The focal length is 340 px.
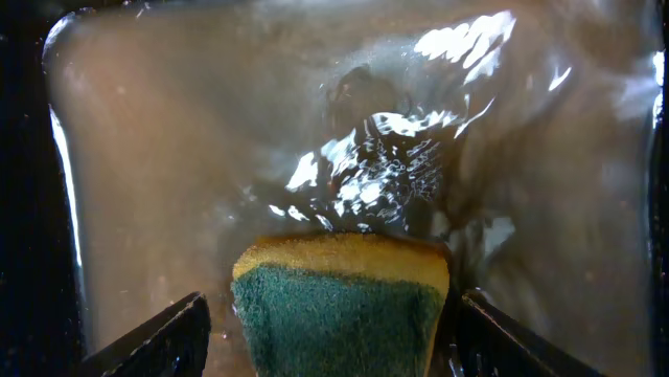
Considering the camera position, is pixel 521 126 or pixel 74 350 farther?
pixel 74 350

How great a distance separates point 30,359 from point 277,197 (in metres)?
0.091

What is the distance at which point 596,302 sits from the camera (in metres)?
0.090

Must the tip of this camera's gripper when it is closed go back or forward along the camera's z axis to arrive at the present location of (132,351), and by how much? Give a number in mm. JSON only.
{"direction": "back", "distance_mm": 33}

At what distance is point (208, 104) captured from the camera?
0.106 m

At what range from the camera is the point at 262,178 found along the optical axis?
10.4 cm

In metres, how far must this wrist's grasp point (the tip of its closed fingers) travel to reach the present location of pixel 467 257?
0.041

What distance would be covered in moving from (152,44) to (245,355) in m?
0.104

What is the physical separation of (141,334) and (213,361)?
51 mm

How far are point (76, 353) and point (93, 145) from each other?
0.072 metres

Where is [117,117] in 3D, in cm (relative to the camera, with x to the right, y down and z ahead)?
(-7.1, -2.3, 11.1)

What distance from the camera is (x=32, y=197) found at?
10.6cm

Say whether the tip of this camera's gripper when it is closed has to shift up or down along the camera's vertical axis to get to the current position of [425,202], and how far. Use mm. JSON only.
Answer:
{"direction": "up", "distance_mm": 30}

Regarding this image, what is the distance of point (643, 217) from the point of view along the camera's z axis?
8.6 cm

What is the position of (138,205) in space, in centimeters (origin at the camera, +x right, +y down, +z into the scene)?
(-6.4, 0.6, 11.2)

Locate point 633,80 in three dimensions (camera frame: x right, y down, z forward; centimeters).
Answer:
(7.5, -2.6, 8.3)

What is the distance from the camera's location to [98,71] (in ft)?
0.360

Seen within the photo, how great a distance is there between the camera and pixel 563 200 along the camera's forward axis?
9.0cm

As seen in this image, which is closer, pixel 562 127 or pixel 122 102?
pixel 562 127

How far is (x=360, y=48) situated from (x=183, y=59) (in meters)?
0.056

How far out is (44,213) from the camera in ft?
0.357

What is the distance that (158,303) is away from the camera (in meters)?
0.113

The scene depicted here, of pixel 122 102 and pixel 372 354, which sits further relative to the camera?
pixel 122 102

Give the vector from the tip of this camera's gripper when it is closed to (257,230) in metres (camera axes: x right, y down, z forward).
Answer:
(-0.023, -0.021, 0.011)

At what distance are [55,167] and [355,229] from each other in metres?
0.102
